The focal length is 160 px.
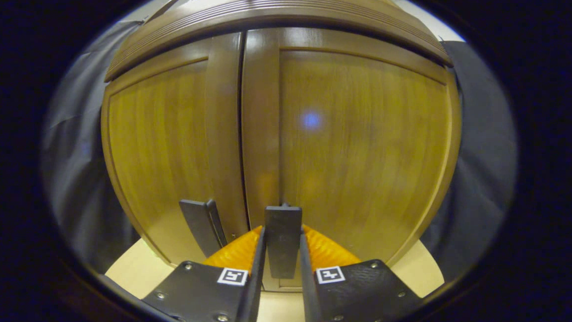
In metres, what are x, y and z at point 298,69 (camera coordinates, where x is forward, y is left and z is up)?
(0.114, -0.011, 0.089)

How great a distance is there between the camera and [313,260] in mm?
80

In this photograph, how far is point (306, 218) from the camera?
0.16m

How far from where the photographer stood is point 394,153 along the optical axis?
138 mm

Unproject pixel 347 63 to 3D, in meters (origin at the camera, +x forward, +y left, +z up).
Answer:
(0.113, -0.058, 0.103)

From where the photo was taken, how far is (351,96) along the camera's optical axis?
126 millimetres

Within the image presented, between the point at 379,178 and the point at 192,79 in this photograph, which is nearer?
the point at 192,79

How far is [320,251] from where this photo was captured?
0.09 metres

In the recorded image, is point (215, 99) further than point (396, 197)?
No

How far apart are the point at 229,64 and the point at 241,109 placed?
0.158 ft

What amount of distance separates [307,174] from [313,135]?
1.63 inches

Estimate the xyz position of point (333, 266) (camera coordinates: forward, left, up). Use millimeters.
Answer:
(70, -28, -69)

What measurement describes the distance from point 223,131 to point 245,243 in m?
0.10

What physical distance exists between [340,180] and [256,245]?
10.3 centimetres

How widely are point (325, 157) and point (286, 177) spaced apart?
0.04m

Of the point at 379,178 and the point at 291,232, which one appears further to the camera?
the point at 379,178

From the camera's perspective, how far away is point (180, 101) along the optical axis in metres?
0.12

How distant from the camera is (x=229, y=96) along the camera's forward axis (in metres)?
0.11

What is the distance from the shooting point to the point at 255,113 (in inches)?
4.71

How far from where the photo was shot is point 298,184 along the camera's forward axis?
0.15 metres

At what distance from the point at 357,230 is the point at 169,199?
0.831 feet
